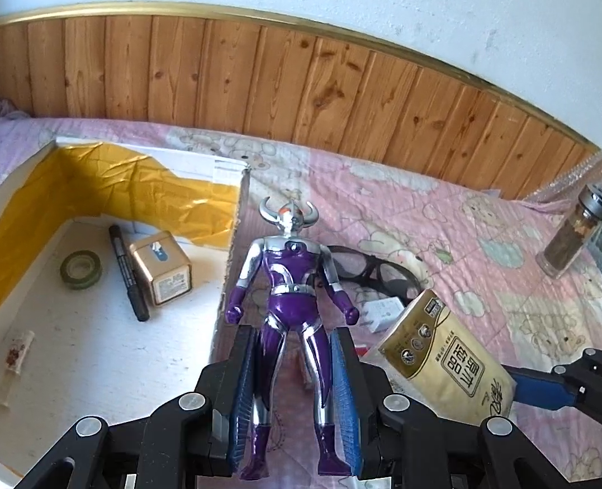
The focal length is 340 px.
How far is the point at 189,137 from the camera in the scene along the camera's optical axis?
21.55 inches

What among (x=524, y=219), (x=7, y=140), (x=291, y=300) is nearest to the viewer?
(x=291, y=300)

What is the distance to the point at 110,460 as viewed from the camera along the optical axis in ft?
0.193

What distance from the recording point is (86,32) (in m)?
0.427

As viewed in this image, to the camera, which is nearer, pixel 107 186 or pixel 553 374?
pixel 553 374

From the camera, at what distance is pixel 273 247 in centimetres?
13.3

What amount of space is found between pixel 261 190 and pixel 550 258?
54.0cm

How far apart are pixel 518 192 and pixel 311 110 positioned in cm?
52.7

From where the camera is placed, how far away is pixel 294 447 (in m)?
0.250

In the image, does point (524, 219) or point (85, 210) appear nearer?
point (85, 210)

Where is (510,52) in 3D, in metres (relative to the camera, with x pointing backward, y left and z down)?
(-0.484, -0.394, -0.358)

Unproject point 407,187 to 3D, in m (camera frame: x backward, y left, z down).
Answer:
(-0.603, -0.195, -0.104)

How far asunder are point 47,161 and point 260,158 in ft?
1.109

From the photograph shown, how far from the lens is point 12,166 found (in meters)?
0.400

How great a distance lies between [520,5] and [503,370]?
2.101 ft

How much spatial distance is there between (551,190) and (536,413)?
591 mm

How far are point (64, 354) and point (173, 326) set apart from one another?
0.113m

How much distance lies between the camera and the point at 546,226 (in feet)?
2.192

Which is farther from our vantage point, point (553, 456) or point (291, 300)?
point (553, 456)

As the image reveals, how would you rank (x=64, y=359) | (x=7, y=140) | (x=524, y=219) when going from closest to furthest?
(x=64, y=359), (x=7, y=140), (x=524, y=219)

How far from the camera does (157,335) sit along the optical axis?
29.4 cm

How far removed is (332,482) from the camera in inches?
9.14

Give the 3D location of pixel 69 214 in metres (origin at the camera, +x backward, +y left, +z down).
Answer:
(-0.345, 0.275, -0.037)
